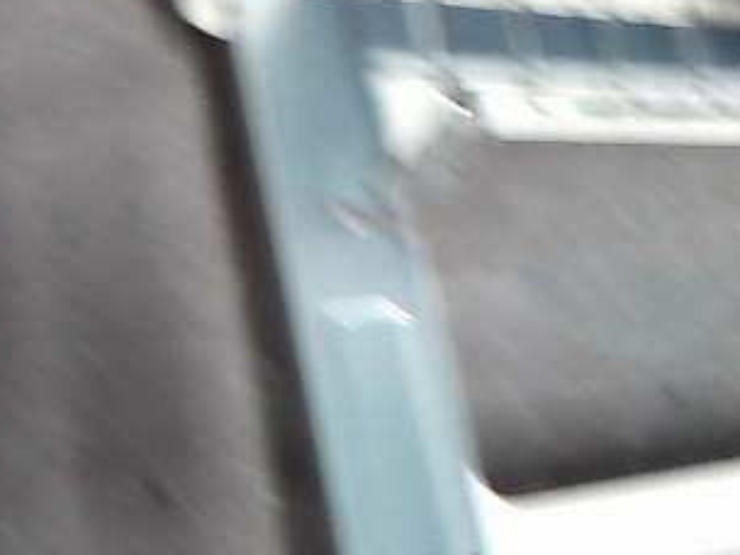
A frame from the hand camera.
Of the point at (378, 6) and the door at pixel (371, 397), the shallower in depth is the door at pixel (371, 397).
